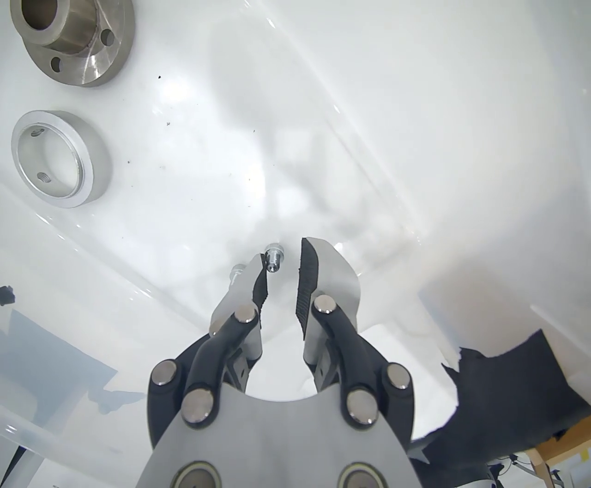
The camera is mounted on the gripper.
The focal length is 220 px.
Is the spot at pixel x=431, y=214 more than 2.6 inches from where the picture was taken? Yes
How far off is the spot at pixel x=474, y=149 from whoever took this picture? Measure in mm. About 124 millimeters.
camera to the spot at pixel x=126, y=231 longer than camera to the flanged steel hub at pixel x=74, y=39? Yes
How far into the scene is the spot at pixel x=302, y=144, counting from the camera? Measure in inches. It's 4.9 inches away.
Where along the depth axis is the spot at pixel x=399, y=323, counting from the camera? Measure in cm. The depth is 18.4 centimeters.
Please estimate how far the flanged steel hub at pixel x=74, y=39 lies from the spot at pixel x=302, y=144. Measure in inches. Approximately 4.5 inches.
